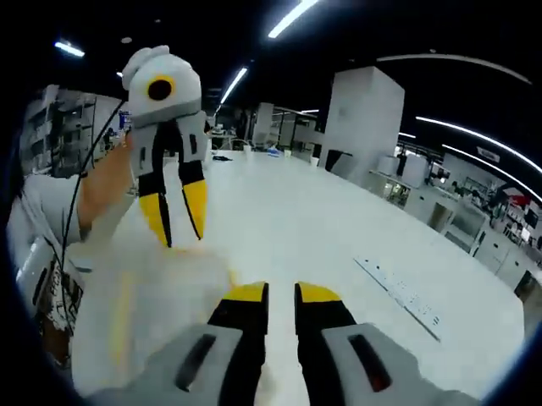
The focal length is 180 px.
Guess how far the spot at pixel (414, 224) is from the lens. Give it in millimeters.
It's 639 millimeters away.

Let me know the depth of the spot at pixel (135, 142). Give it in millimeters.
I'd say 130 millimeters.

Tell me whether the spot at pixel (179, 123) is closer to the camera than the spot at pixel (241, 62).
yes

Can you tell how far the spot at pixel (392, 118) is from the camera in millimeters?
2500 millimeters, roughly.

From this vantage point, how far off is the spot at pixel (288, 314) in millimeters?
The camera is 225 millimeters from the spot at pixel (288, 314).

Guess how far the spot at pixel (340, 113) is from the lens. Give it in millimeters.
Approximately 2877 millimeters.

I want to know how far the spot at pixel (392, 118) is from the spot at pixel (241, 62). Give it in millimeters.
They're about 3379 millimeters apart.

